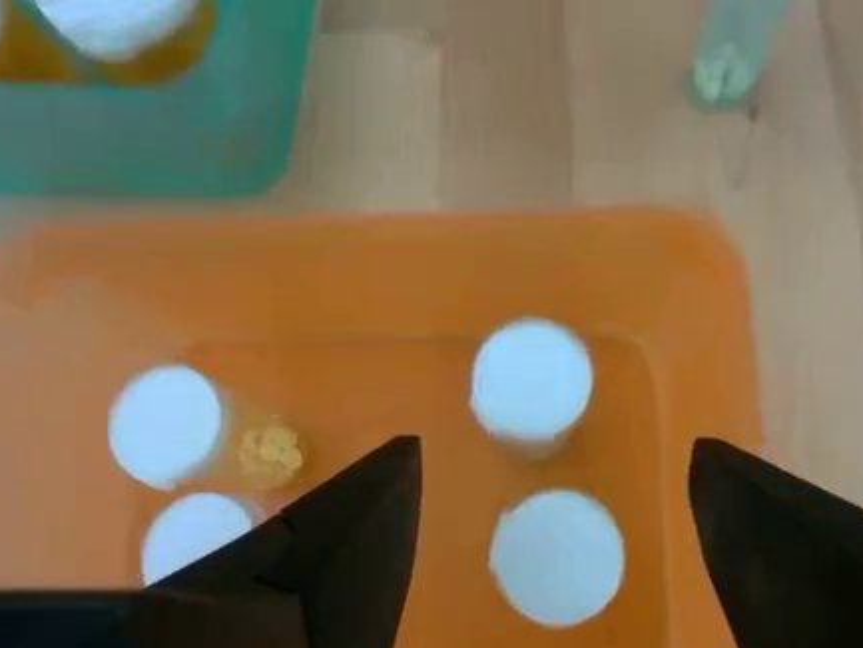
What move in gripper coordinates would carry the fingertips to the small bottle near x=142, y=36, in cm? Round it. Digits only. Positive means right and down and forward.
-11, -8, 10
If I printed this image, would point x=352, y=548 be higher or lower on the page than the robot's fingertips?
Lower
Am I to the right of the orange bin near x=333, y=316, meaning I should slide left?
Yes
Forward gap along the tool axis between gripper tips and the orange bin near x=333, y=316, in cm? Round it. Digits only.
10
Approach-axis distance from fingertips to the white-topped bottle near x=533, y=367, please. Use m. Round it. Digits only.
0.04
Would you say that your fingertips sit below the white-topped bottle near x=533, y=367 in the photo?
Yes
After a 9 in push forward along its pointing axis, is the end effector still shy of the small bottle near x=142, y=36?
No
